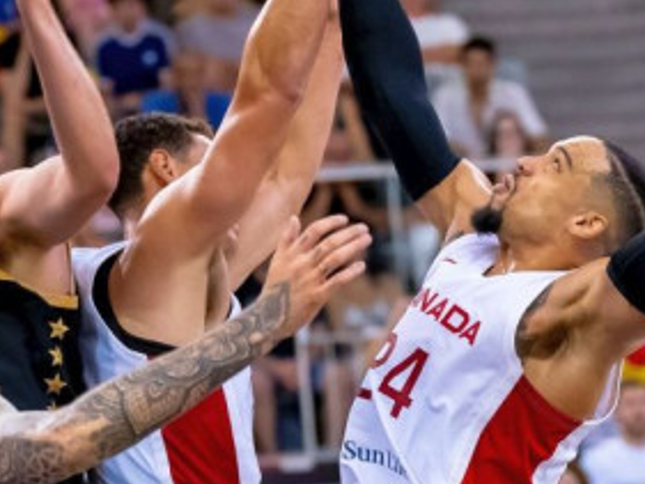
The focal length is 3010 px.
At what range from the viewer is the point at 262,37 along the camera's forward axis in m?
6.68

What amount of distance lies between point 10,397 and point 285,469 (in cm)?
732

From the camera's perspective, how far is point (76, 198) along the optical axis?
656 centimetres

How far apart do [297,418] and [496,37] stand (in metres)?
4.60

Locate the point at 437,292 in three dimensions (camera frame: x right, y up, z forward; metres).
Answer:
(0.26, -0.12, 6.91)

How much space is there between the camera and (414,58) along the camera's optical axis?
7.19 meters

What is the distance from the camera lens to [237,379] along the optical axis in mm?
6959

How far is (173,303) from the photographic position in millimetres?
6849

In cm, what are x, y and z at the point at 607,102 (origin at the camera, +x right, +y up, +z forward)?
(167, 82, 1764)

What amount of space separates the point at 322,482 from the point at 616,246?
7146 millimetres

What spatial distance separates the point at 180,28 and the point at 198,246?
929 cm

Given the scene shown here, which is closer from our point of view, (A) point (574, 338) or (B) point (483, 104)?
(A) point (574, 338)

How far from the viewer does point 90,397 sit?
18.4 ft

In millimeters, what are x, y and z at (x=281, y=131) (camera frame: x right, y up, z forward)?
(-91, 244, 6652)

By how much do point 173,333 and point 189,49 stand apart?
8805 mm

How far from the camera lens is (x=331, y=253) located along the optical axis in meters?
5.82

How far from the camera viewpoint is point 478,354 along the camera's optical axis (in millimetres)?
6729

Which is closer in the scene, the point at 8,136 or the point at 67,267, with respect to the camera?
the point at 67,267

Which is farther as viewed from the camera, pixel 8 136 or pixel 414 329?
pixel 8 136

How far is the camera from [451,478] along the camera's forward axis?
675 centimetres

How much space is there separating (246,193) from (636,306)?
2.96 ft
